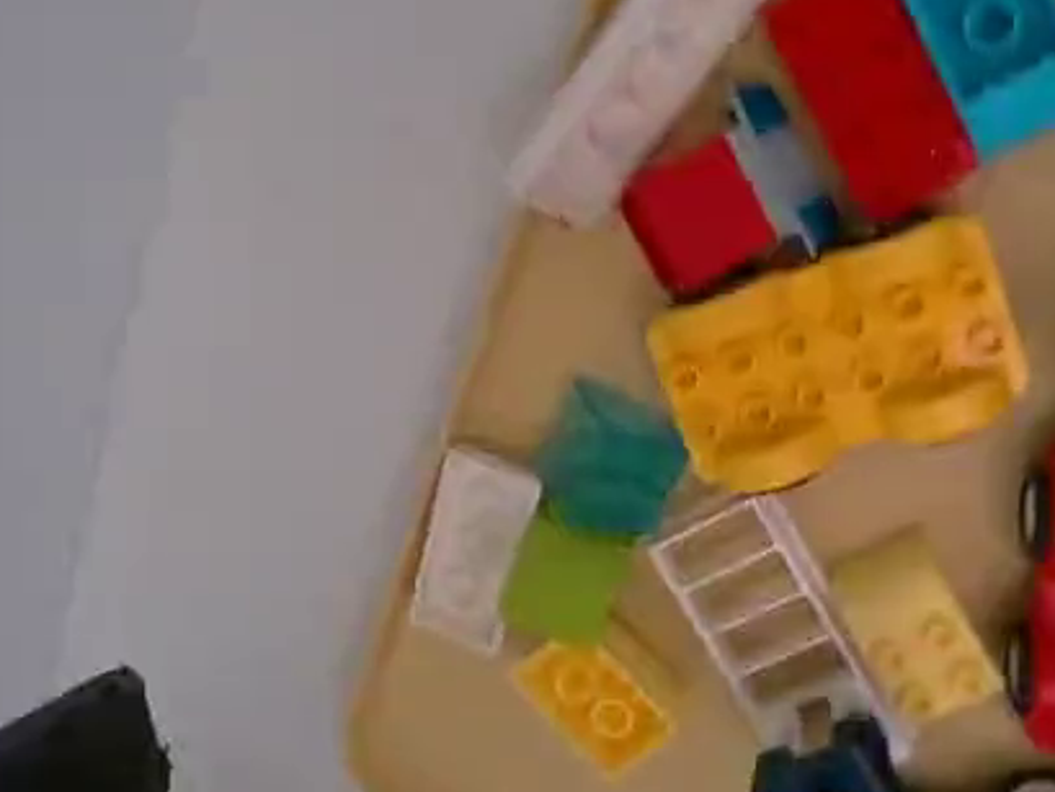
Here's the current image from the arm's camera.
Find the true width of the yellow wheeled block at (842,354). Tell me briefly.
About 52 millimeters across.
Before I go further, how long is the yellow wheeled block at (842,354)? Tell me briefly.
About 95 millimeters.
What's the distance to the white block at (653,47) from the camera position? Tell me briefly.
Maybe 274 millimeters.
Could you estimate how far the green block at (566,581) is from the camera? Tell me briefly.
311 millimeters.
